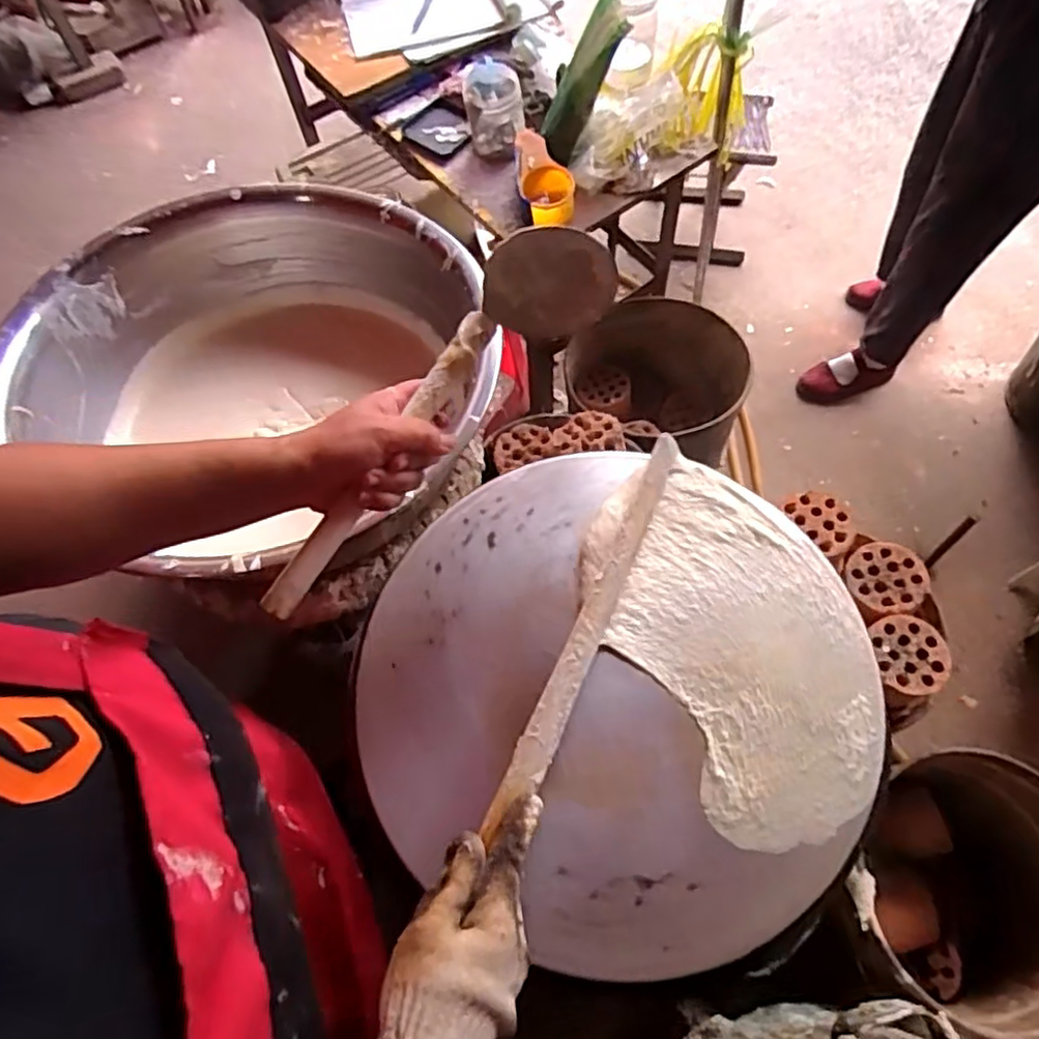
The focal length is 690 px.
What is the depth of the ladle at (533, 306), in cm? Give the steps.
Edge pixels: (261, 607), (615, 263)
Physical span ≈ 35.4 cm
Apparent span = √((615 - 261)² + (607 - 263)²) = 494 px
Distance = focal length · physical span / apparent span = 690 · 35.4 / 494 = 49.4 cm
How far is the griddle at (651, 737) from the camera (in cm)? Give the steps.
Edge pixels: (355, 724), (887, 724)
Physical span ≈ 39.5 cm
Apparent span = 887 - 355 = 532 px
Distance = focal length · physical span / apparent span = 690 · 39.5 / 532 = 51.2 cm
